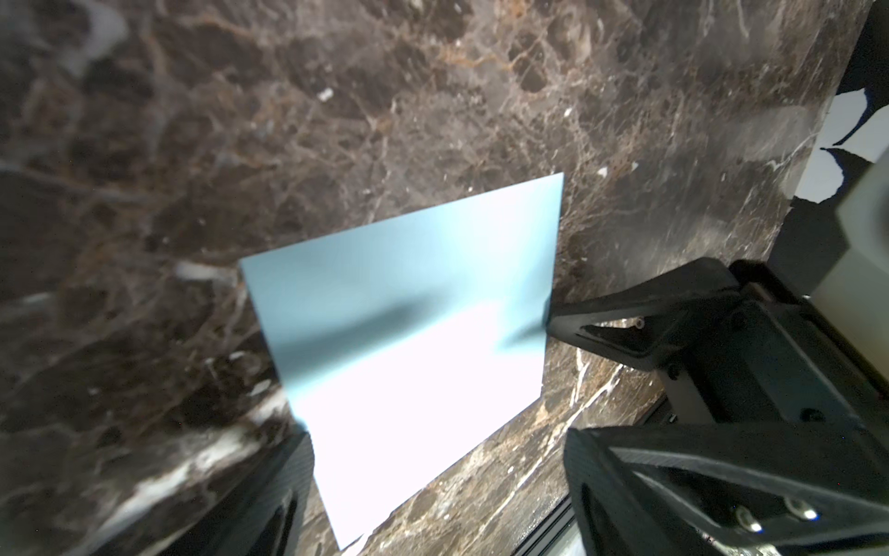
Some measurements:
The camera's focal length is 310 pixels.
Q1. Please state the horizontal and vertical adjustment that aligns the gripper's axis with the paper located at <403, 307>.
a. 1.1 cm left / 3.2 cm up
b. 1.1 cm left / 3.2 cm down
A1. a. 1.1 cm left / 3.2 cm up

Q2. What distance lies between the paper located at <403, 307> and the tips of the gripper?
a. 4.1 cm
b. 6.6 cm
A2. a. 4.1 cm

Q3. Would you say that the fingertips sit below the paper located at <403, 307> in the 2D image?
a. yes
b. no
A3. a. yes

